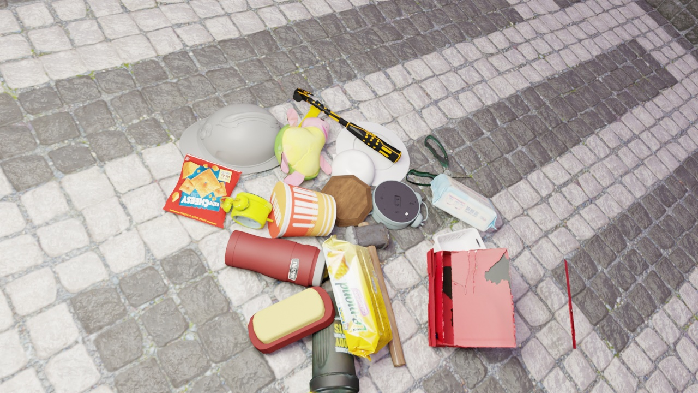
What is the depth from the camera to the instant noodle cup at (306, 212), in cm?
110.9
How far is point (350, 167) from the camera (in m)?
1.216
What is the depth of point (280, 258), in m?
0.999
